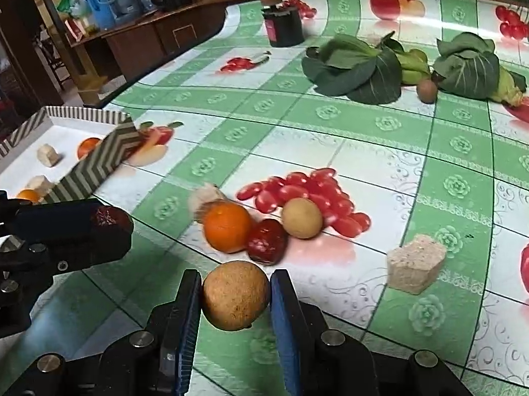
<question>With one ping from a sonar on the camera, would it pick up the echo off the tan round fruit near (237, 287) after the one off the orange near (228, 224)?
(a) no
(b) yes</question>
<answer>(a)</answer>
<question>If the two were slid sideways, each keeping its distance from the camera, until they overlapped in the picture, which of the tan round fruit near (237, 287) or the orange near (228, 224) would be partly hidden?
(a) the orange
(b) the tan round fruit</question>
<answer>(a)</answer>
